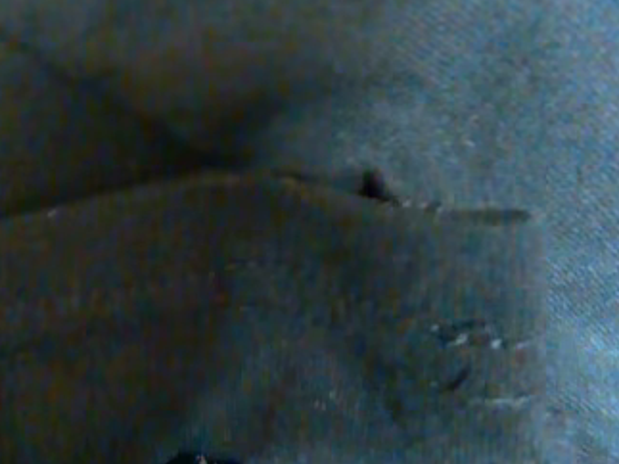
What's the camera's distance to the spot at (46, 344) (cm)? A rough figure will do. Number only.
9
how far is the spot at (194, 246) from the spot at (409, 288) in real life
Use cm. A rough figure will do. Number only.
3
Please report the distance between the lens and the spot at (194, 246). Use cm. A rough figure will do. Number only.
9
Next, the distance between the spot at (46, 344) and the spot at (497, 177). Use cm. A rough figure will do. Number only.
7
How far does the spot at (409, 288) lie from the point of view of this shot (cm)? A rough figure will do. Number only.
9
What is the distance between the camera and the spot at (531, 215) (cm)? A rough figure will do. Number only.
10
